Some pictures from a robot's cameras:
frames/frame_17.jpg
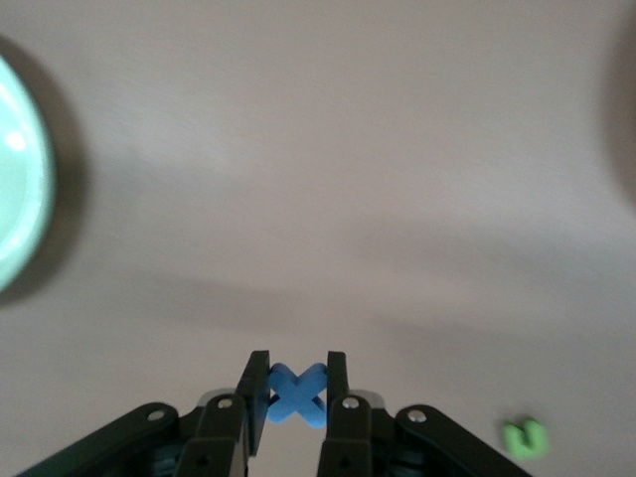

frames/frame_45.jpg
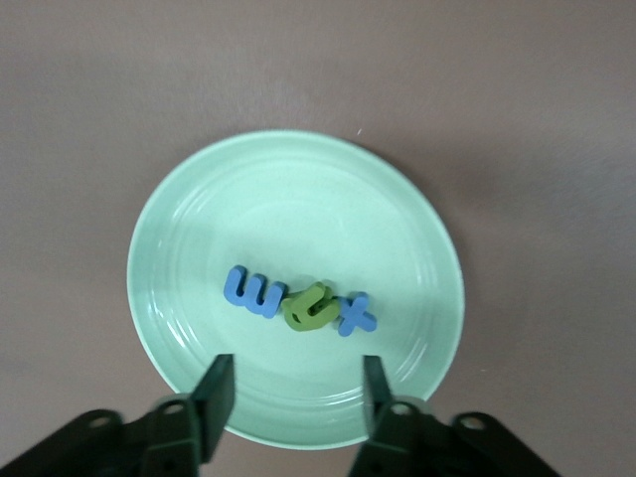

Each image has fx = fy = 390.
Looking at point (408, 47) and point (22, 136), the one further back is point (22, 136).
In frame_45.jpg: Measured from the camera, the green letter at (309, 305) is 23 cm away.
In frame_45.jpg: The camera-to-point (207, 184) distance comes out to 22 cm.
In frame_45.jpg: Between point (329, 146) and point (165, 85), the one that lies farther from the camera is point (165, 85).
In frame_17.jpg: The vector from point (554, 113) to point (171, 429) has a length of 27 cm.
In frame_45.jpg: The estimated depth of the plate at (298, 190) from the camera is 23 cm.
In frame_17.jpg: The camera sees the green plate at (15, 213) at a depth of 26 cm.
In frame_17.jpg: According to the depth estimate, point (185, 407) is 28 cm from the camera.
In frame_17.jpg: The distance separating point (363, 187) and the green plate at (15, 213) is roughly 24 cm.
